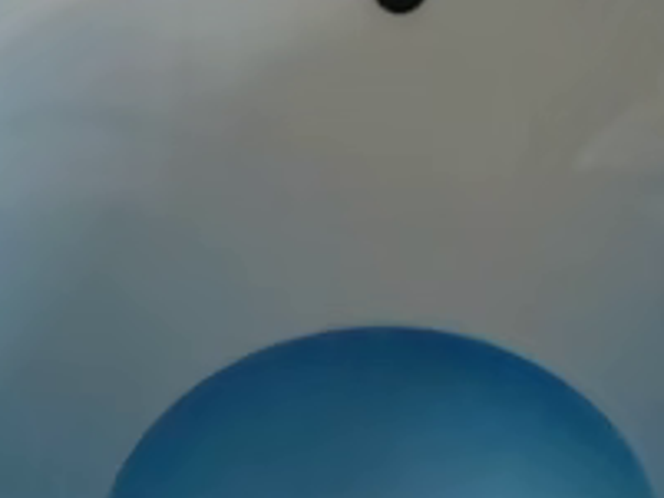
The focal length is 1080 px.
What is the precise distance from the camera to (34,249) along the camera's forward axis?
0.073 metres

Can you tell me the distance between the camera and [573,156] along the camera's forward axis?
71mm

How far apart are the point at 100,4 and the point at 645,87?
0.035 meters

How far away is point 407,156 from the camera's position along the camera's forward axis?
0.071 metres

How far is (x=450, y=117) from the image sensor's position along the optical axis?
7.0cm

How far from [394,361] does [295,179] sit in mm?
15

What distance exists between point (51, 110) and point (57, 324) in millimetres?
15

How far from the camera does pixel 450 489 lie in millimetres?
78

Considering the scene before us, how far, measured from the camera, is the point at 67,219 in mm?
73

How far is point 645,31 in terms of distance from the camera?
6.9 centimetres

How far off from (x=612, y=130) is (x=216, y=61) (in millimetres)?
26

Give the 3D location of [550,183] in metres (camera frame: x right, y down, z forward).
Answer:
(0.014, -0.004, 0.071)

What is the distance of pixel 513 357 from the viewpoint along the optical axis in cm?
7.5

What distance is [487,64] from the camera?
7.0 cm

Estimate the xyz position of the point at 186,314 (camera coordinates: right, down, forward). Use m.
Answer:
(-0.010, 0.005, 0.074)

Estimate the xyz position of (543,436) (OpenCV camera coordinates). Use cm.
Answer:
(1.5, 1.4, 7.6)

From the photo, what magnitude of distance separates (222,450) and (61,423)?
12 mm

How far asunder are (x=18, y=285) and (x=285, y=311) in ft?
0.061
